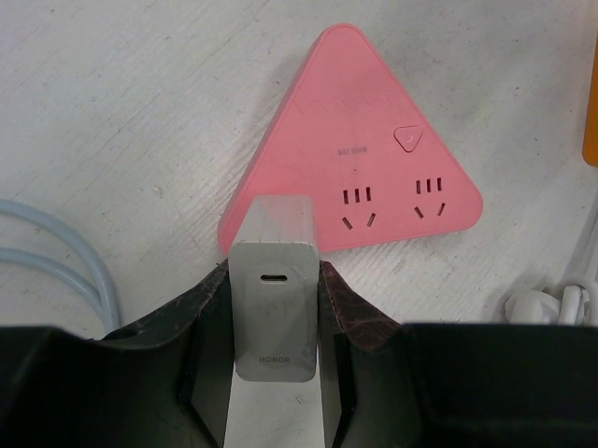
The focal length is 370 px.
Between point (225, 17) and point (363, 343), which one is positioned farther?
point (225, 17)

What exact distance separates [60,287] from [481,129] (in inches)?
11.02

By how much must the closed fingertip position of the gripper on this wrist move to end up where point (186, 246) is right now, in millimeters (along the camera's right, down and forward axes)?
(-57, -5, 67)

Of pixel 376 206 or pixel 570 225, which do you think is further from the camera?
pixel 570 225

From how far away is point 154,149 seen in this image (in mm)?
215

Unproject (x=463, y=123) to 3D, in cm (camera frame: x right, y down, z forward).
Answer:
(11.5, -6.9, 24.3)

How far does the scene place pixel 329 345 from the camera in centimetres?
9.0

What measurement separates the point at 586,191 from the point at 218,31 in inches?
10.67

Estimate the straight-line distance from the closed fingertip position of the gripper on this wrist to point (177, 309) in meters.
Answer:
0.062

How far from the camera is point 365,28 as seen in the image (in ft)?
0.772

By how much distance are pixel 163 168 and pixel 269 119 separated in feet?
0.229

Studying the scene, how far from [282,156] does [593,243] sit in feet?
0.754

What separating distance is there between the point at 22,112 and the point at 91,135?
3.9cm

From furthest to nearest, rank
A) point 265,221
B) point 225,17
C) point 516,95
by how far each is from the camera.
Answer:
point 516,95 > point 225,17 > point 265,221

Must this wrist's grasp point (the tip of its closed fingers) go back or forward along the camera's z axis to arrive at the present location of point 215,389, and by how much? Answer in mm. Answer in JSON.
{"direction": "back", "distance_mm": 49}

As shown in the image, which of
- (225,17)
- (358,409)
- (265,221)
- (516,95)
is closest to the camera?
(358,409)

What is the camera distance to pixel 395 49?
9.37 inches

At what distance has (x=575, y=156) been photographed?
0.254m

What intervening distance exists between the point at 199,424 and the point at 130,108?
0.188 metres

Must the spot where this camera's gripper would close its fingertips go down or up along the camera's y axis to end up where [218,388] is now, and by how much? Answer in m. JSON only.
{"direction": "down", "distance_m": 0.029}

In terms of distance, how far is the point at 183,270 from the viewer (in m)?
0.215

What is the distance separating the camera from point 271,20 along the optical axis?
22.7cm

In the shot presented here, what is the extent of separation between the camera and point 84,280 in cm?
20.5

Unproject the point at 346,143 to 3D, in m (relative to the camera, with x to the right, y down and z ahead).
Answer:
(0.028, -0.044, 0.190)

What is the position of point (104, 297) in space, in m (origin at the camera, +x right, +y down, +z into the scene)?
(-0.103, 0.038, 0.200)

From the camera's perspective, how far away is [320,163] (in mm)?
190
